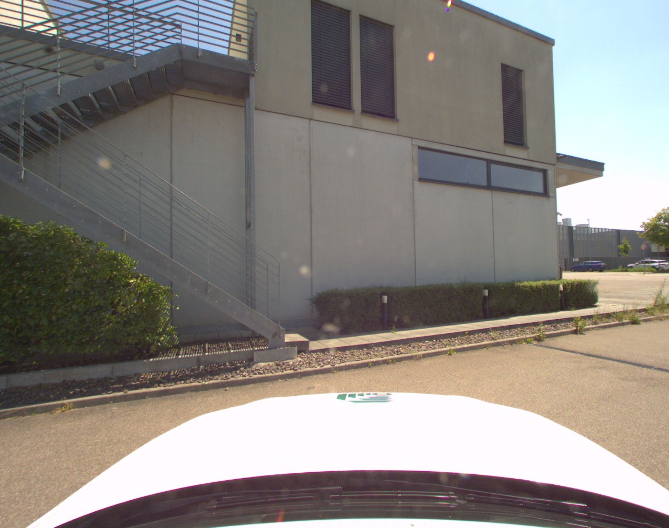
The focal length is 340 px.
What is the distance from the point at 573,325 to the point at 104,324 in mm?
8973

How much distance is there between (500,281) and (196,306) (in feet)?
27.7

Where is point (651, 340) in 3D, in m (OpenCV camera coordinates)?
(6.04, 1.45, 6.00)

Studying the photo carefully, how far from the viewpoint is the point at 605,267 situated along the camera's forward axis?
134 feet

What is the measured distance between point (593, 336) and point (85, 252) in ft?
29.3

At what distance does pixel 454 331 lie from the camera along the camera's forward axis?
6731mm

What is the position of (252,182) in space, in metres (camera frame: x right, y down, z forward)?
(-1.52, -1.53, 6.59)

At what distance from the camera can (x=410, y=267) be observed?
29.6 feet

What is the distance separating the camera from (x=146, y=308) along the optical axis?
4.89 meters

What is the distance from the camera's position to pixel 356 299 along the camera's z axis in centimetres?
706

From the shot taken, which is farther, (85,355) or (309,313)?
(309,313)

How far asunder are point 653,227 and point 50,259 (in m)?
47.6

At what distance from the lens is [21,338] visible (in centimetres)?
442

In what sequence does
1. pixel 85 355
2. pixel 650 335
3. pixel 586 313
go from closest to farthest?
pixel 85 355
pixel 650 335
pixel 586 313

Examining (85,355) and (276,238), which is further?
(276,238)

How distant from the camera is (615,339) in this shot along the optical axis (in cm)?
628

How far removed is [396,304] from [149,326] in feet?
15.3

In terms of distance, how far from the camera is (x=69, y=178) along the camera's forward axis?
642cm

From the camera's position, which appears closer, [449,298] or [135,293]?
[135,293]

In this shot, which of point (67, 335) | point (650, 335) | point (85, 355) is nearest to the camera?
point (67, 335)

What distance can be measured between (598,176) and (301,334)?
13.5 meters

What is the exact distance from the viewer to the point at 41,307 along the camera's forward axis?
14.5 ft

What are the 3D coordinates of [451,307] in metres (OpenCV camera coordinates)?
(2.83, 1.03, 7.94)
